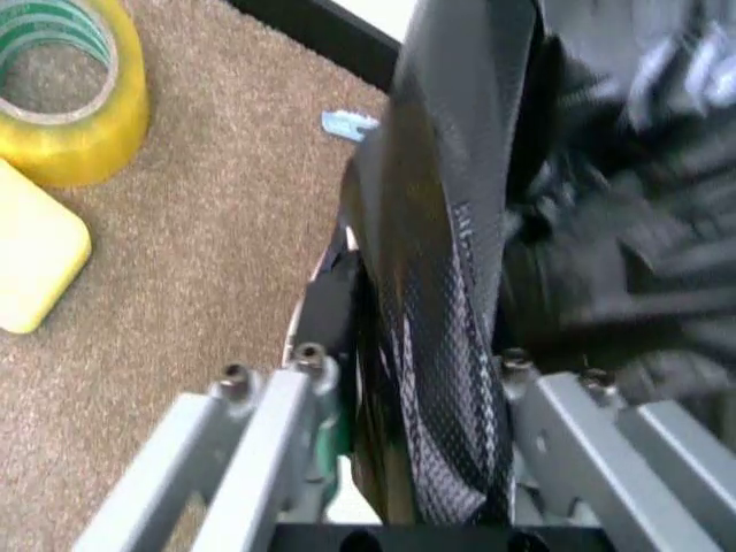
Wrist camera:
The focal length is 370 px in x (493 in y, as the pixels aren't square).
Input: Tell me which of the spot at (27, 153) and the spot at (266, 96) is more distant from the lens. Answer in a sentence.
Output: Measured from the camera, the farther of the spot at (27, 153) and the spot at (266, 96) is the spot at (266, 96).
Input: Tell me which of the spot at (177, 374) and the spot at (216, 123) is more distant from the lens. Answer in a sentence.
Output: Measured from the camera, the farther of the spot at (177, 374) and the spot at (216, 123) is the spot at (216, 123).
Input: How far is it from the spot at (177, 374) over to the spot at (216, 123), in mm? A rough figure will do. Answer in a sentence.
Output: The real-world distance between the spot at (177, 374) and the spot at (216, 123) is approximately 171 millimetres.
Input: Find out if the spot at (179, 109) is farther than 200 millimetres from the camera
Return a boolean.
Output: True
